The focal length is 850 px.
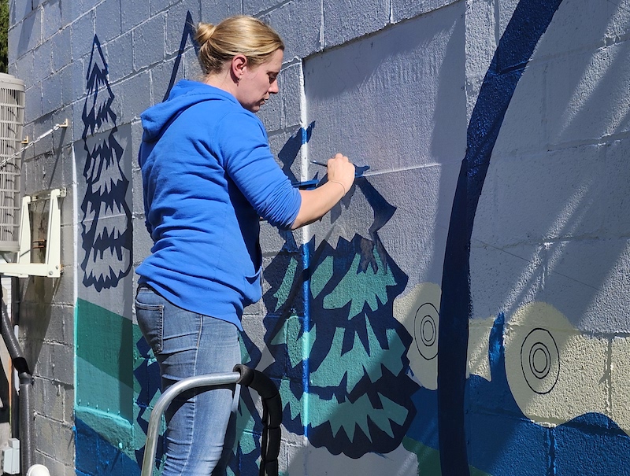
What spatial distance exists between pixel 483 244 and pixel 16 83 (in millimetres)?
4452

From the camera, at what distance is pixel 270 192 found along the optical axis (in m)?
2.28

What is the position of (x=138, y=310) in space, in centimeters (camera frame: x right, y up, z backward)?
(-49, -20, -236)

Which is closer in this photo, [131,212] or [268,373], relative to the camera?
[268,373]

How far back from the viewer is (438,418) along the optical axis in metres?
2.72

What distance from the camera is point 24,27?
6.21 meters

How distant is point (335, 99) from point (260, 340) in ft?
3.57

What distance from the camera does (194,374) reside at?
2.26 m

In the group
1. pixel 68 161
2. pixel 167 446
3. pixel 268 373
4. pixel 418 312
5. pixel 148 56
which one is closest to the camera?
pixel 167 446

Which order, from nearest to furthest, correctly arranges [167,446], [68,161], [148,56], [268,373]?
[167,446] < [268,373] < [148,56] < [68,161]

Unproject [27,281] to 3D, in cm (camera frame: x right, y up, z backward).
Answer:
(-205, -31, -605)

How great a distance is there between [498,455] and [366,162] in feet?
3.79

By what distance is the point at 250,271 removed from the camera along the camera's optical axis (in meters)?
2.37

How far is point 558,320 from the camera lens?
232 cm

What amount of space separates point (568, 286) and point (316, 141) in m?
1.36

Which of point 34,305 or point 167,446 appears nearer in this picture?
point 167,446

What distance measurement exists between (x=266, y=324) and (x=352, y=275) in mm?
599

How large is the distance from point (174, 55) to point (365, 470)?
232 centimetres

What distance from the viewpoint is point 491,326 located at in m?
2.53

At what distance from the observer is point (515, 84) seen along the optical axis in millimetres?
2494

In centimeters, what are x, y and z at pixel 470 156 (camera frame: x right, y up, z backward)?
(48, 25, -263)

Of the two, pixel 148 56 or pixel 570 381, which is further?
pixel 148 56

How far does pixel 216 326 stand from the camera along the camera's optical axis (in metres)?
2.29
